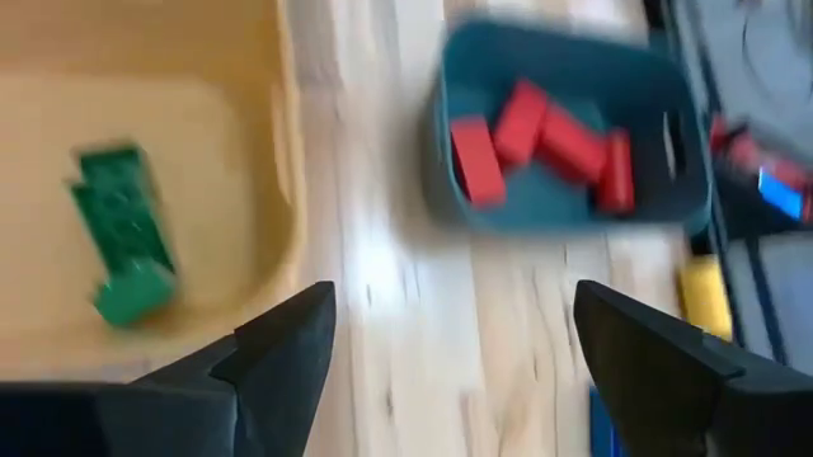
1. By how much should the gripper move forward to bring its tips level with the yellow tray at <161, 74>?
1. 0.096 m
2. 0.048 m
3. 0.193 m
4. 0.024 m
3.
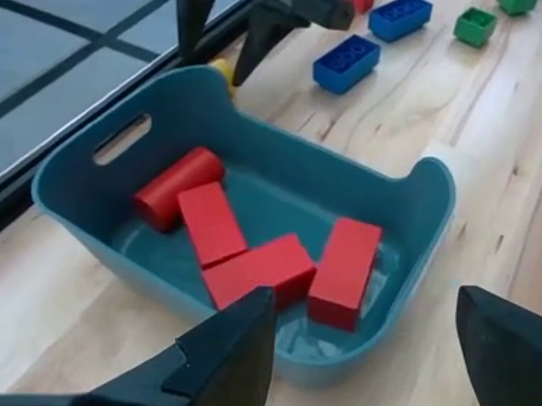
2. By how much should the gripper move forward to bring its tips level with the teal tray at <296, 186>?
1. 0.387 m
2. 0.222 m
2.
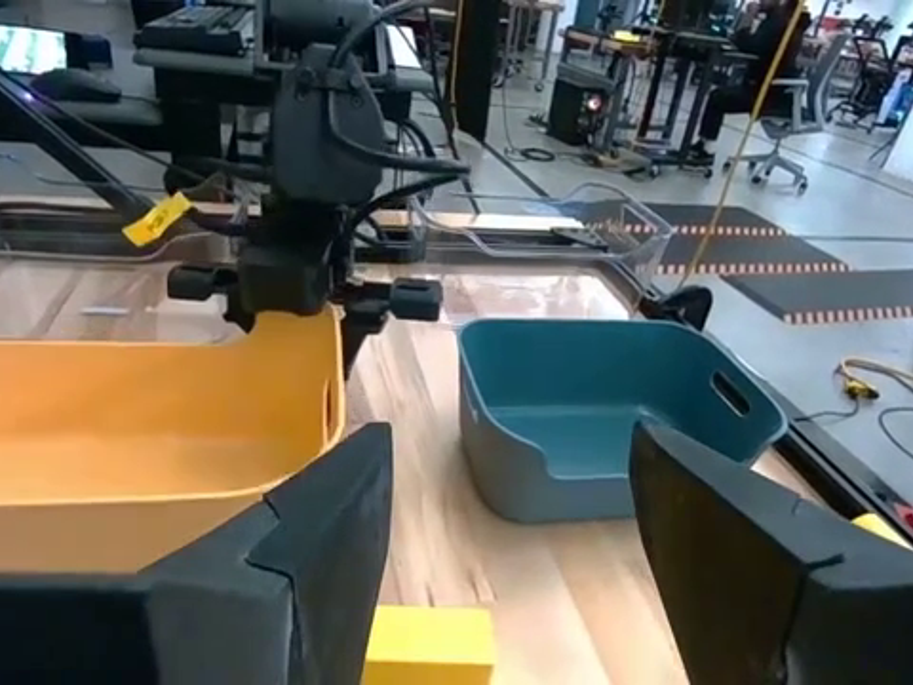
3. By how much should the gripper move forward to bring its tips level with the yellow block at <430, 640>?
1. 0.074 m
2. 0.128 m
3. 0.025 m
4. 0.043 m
2.
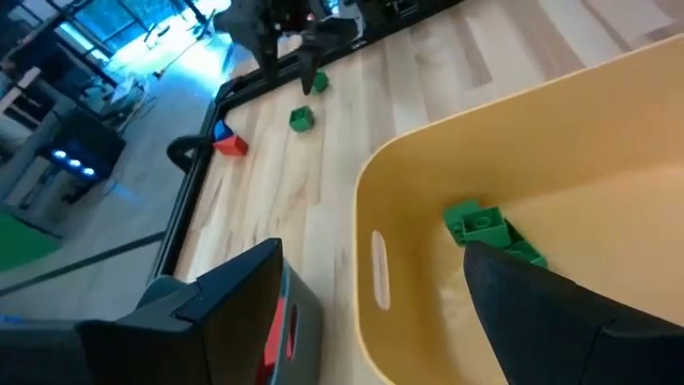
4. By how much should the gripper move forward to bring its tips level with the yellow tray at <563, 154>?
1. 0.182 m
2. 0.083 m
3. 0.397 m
1.
